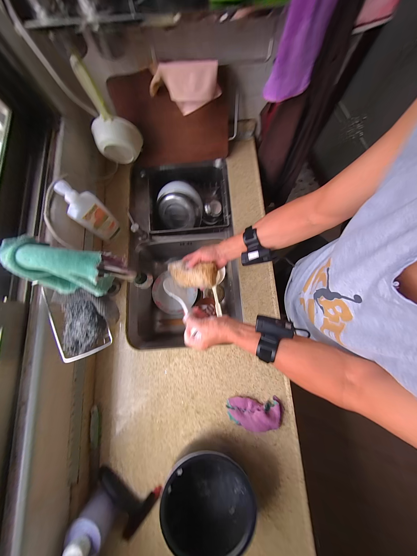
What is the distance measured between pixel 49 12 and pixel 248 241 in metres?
0.621

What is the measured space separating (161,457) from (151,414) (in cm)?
10.7

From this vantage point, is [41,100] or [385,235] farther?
[41,100]

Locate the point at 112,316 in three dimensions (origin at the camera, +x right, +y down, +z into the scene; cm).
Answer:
(-20.2, 8.0, 38.8)

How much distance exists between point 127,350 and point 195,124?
2.513 feet

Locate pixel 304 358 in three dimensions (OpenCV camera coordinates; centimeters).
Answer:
(17.3, 14.4, 33.2)

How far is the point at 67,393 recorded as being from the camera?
1.630 ft

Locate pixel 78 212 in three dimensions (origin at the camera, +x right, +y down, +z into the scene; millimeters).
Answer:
(-347, -174, 494)

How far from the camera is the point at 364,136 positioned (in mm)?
1120

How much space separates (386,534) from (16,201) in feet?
8.739

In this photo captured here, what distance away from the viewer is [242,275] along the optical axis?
0.621 m

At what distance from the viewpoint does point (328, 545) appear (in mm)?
1156

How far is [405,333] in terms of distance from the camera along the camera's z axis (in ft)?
0.676

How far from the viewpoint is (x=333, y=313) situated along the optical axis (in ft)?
1.056

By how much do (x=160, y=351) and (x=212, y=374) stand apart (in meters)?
0.178

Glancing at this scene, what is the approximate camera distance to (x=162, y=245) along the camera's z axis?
0.723 m

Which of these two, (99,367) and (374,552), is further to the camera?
(374,552)

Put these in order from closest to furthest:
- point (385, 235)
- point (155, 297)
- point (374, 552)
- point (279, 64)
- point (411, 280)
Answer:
point (411, 280)
point (385, 235)
point (279, 64)
point (155, 297)
point (374, 552)

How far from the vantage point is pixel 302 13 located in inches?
14.03

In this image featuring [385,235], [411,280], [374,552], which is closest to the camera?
[411,280]

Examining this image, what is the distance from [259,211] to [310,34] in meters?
0.388

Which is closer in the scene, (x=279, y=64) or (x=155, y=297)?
(x=279, y=64)

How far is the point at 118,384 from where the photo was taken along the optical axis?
0.553 m
